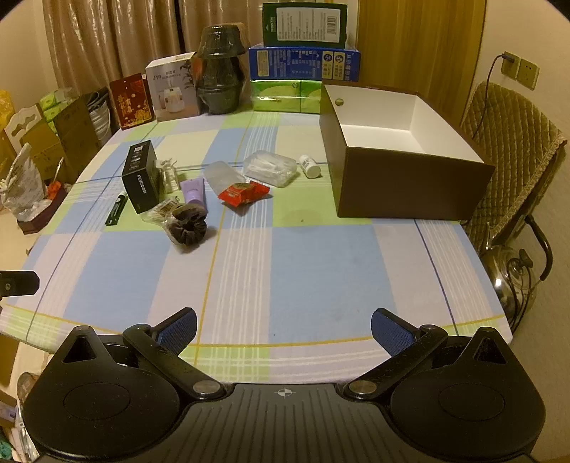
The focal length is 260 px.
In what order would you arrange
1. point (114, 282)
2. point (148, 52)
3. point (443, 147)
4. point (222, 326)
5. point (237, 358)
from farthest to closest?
point (148, 52)
point (443, 147)
point (114, 282)
point (222, 326)
point (237, 358)

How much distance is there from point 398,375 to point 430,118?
1.971ft

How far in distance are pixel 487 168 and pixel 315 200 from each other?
28.0 centimetres

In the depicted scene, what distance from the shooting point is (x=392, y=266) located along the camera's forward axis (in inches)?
12.96

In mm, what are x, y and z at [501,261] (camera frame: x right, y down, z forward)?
(555, 35, 517)

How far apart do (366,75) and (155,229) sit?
797 millimetres

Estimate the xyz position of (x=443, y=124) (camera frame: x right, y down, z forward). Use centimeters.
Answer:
(32.3, -25.0, 42.9)

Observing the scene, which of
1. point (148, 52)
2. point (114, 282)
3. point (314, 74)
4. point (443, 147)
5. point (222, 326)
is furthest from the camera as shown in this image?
point (148, 52)

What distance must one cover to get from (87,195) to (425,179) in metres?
0.634

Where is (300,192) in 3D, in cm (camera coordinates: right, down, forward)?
(2.8, -9.0, 43.1)

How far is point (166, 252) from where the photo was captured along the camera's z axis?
13.82 inches

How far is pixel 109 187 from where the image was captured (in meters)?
0.468

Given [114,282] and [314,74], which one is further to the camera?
[314,74]

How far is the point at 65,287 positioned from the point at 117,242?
0.386ft

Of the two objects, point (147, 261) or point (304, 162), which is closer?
point (147, 261)

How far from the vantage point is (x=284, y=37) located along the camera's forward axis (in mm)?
499

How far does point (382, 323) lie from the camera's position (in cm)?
12.2

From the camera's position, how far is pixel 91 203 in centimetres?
43.8

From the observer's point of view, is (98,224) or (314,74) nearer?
(98,224)

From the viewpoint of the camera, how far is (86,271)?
0.329 m

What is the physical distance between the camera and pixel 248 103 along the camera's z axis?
0.711m

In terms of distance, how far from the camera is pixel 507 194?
1.909 ft

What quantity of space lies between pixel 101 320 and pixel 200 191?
251mm
